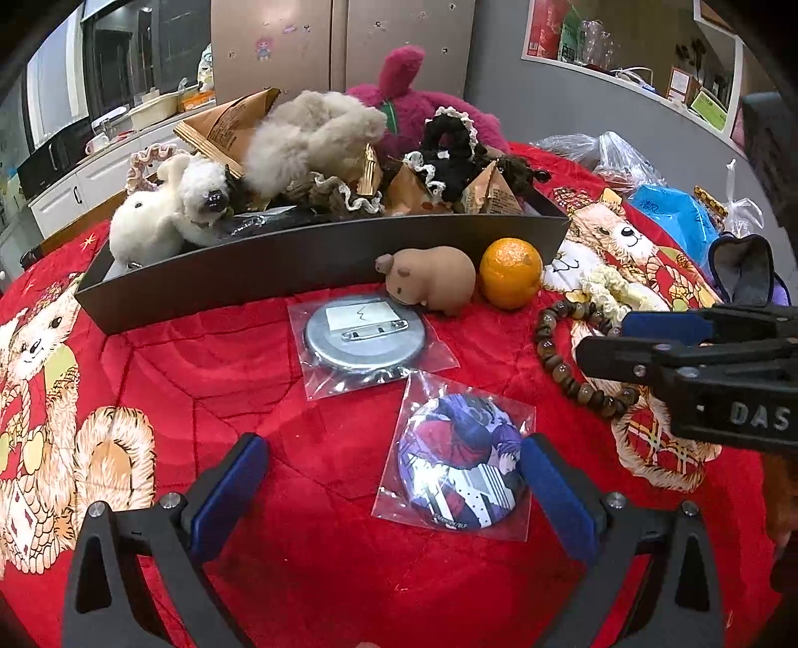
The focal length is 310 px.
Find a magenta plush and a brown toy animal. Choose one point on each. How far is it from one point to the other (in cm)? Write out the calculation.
Magenta plush: pixel (408, 108), depth ≈ 18.4 cm
Brown toy animal: pixel (436, 277), depth ≈ 13.7 cm
Difference across the image ≈ 15.0 cm
Depth difference = 18.4 − 13.7 = 4.7 cm
Distance = √(difference across the image² + depth difference²) = √(15.0² + 4.7²) = 15.7 cm
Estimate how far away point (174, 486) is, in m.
0.092
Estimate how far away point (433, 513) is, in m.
0.094
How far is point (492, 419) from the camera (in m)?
0.116
